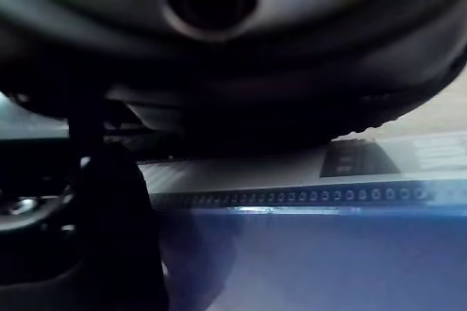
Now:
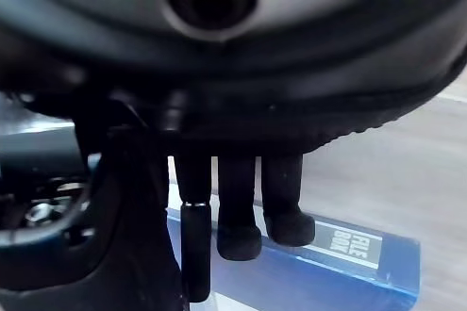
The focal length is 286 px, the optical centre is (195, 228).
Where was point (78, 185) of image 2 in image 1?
moved
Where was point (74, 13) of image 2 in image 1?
on the gripper
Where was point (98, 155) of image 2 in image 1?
on the gripper
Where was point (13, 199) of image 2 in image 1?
on the gripper
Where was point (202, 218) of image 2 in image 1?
moved
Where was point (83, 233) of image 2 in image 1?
on the gripper
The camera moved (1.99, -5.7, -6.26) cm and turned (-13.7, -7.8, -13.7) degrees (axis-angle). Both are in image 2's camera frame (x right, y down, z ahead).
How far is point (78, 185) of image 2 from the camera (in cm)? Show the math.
Same point in image 1: it moved, so can't triangulate
Estimated depth ≈ 4.9 cm
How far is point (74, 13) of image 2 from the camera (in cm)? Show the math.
Same point in image 1: it moves with the camera, so can't triangulate
Estimated depth ≈ 3.5 cm
